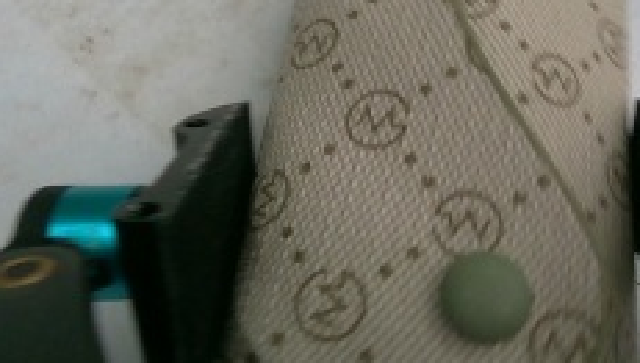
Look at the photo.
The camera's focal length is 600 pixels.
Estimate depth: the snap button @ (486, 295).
3 in

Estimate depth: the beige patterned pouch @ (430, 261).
3 in

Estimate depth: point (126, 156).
4 in

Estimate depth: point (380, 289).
3 in

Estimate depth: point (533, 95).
3 in

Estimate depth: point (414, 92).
3 in

